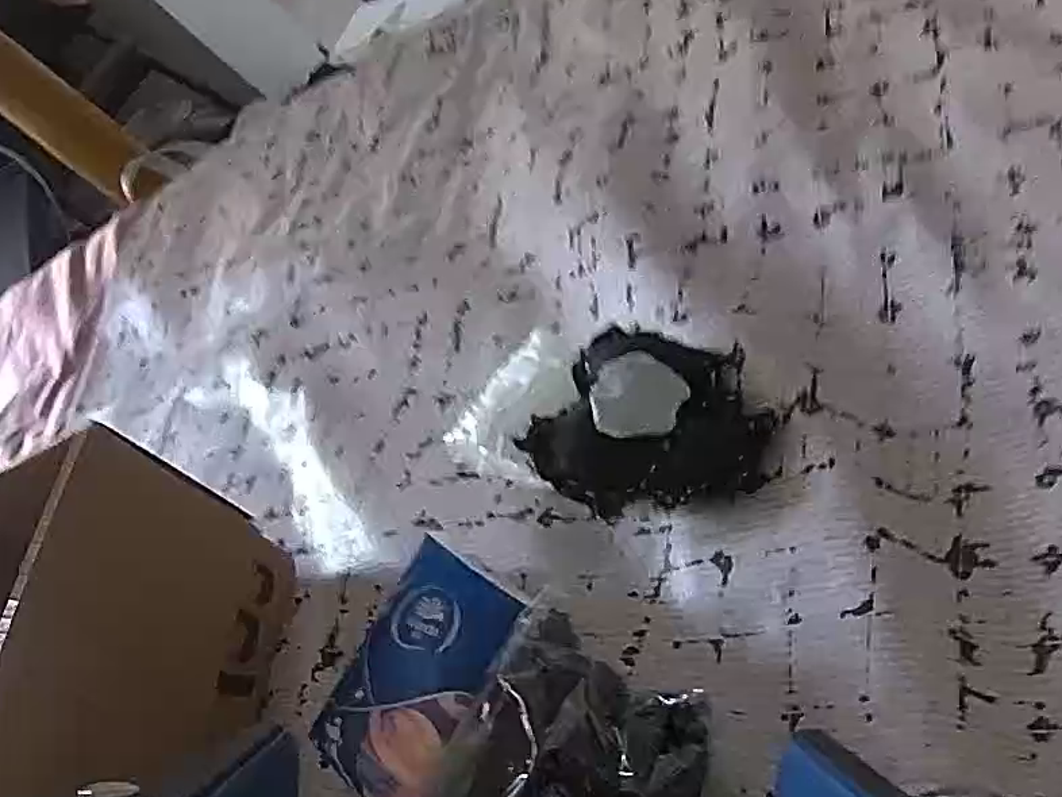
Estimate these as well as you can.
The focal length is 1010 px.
1. As a diptych made by cutting this image in two, which panel shows the part of the cardboard box near (x=91, y=618), right or left?
Left.
2. Would the part of the cardboard box near (x=91, y=618) survive a crop that discards the right half of the image?
Yes.
